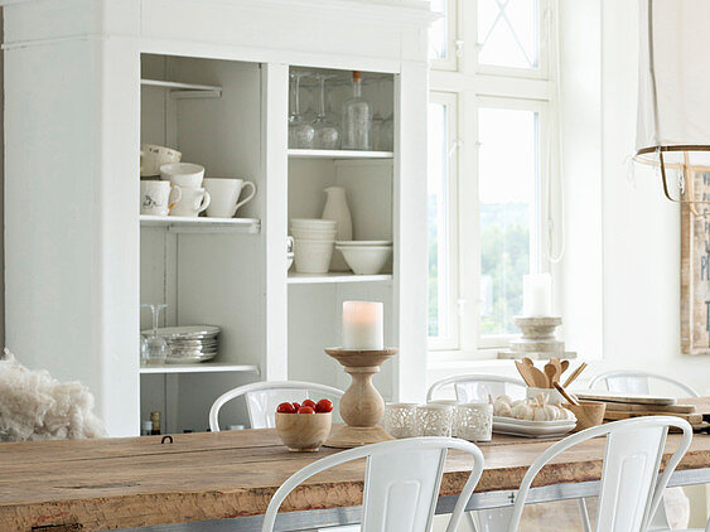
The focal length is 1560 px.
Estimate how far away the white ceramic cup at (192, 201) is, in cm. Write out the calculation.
Endpoints: (171, 201), (210, 201)
Actual span ≈ 11.2 cm
Span in pixels = 210 - 171 = 39 px
Depth = focal length * actual span / span in pixels = 1560 * 11.2 / 39 = 448.0 cm
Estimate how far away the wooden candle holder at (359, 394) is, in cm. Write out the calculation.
Endpoints: (347, 349), (348, 449)
Actual span ≈ 20.8 cm
Span in pixels = sqrt((348 - 347)^2 + (449 - 349)^2) = 100 px
Depth = focal length * actual span / span in pixels = 1560 * 20.8 / 100 = 324.5 cm
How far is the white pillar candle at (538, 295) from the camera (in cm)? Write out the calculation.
Endpoints: (536, 272), (536, 317)
Actual span ≈ 16.5 cm
Span in pixels = 317 - 272 = 45 px
Depth = focal length * actual span / span in pixels = 1560 * 16.5 / 45 = 572.0 cm
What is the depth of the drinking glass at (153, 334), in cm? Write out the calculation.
Endpoints: (153, 303), (153, 365)
Actual span ≈ 17.3 cm
Span in pixels = 365 - 303 = 62 px
Depth = focal length * actual span / span in pixels = 1560 * 17.3 / 62 = 435.3 cm
